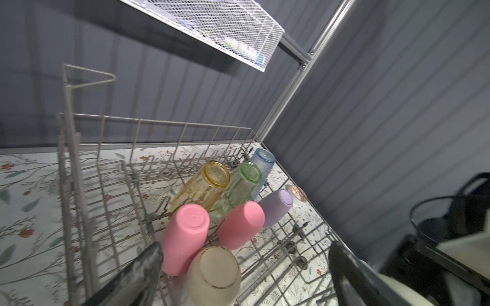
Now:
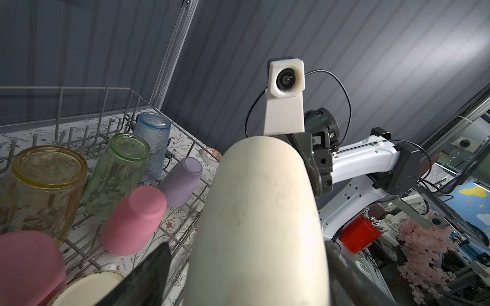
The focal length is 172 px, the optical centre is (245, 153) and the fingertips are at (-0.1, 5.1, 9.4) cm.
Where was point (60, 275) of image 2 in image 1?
[204, 240]
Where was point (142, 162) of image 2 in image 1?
[255, 184]
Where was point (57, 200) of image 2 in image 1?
[208, 193]
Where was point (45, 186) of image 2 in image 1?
[213, 183]
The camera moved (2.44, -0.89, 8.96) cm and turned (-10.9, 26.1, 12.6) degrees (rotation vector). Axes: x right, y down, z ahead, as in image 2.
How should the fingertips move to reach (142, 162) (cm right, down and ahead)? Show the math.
Same point in image 1: (255, 184)
Lens distortion: small
With the camera's turn undone = (255, 184) rotated by (10.9, -26.1, -12.6) degrees = (177, 158)
Shift in x = 177 - 142 = 35 px
Pixels from centre = 177 - 245 = -68 px
Depth = (focal length * move right - pixels from centre * move ahead) / shift = (172 * 2.44 - (-68) * 8.96) / 35 = (419.68 - (-609.28)) / 35 = 1028.96 / 35 = 29.4 cm
Right of the camera = (x - centre x) * depth / focal length = (142 - 245) * 29.4 / 172 = -17.6 cm
Down from the camera = (y - centre y) * depth / focal length = (162 - 153) * 29.4 / 172 = 1.5 cm
From the fingertips = (right, down, depth) - fingertips = (-17.6, 1.5, 29.4) - (-0.1, 5.1, 9.4) = (-17.5, -3.6, 20.0) cm
Between the fingers? no
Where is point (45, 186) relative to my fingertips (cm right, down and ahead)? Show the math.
Same point in image 1: (213, 183)
Lens distortion: small
With the camera's turn undone = (213, 183) rotated by (10.9, -26.1, -12.6) degrees = (125, 170)
Shift in x = 125 - 45 = 80 px
Pixels from centre = 125 - 245 = -120 px
Depth = (focal length * move right - pixels from centre * move ahead) / shift = (172 * 2.44 - (-120) * 8.96) / 80 = (419.68 - (-1075.2)) / 80 = 1494.88 / 80 = 18.7 cm
Right of the camera ≈ -21.8 cm
Down from the camera ≈ 3.4 cm
From the fingertips = (right, down, depth) - fingertips = (-21.8, 3.4, 18.7) - (-0.1, 5.1, 9.4) = (-21.7, -1.7, 9.3) cm
Between the fingers? no
